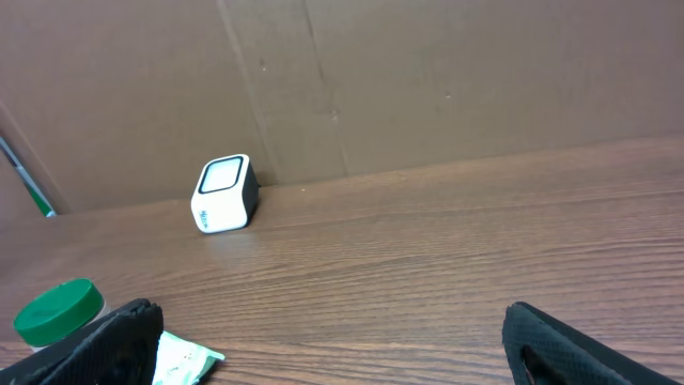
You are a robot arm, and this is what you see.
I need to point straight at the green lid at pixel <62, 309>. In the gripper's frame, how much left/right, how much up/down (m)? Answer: You'd move 0.258 m left and 0.162 m down.
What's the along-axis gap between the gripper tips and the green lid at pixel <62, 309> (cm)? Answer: About 17.1 cm along the axis.
